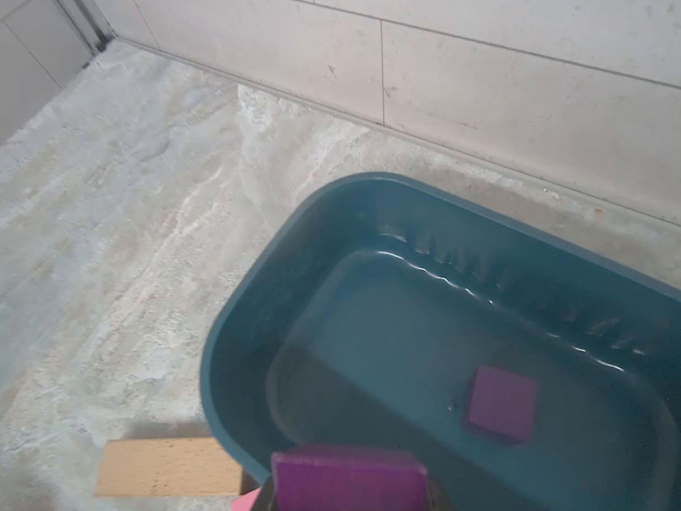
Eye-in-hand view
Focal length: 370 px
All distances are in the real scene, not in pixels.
distance from the spot at pixel <104, 481> to the spot at pixel <661, 291>: 0.31 m
nearest pick (the spot at pixel <373, 406>, the spot at pixel <442, 46>): the spot at pixel <373, 406>
distance the spot at pixel <442, 46> to the spot at pixel <373, 406>: 0.23 m
range to the spot at pixel <661, 291>: 0.17 m
